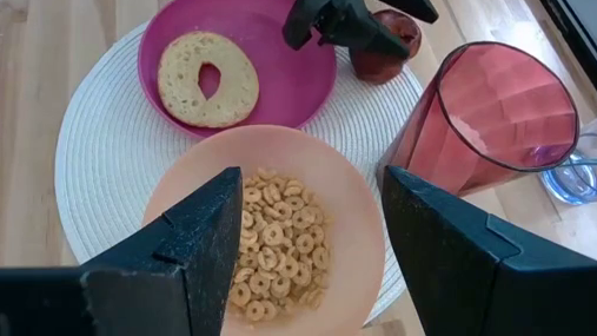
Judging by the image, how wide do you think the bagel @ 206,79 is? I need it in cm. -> 9.3
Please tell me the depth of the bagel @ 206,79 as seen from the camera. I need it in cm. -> 38.2
